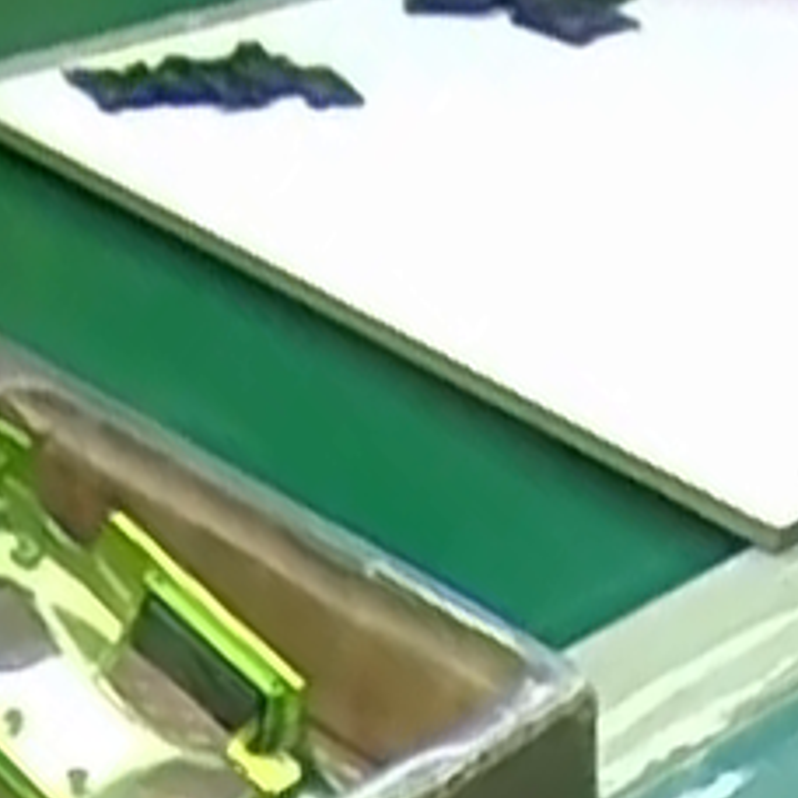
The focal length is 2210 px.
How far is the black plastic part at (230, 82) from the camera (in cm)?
67.2
